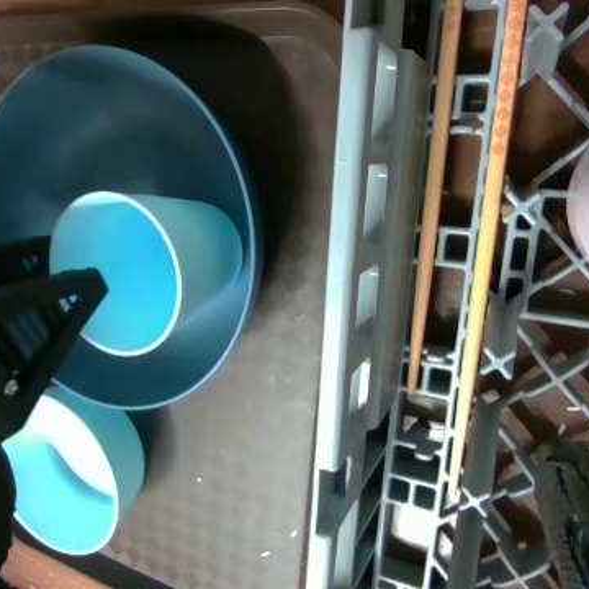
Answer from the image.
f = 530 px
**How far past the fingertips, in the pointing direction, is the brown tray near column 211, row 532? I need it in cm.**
19.6

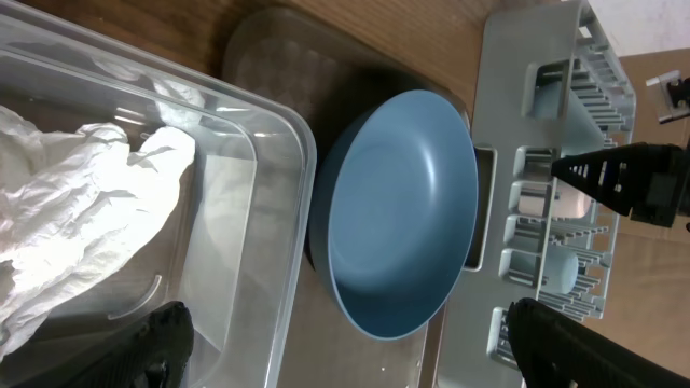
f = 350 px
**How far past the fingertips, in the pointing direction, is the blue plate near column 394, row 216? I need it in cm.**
22.4

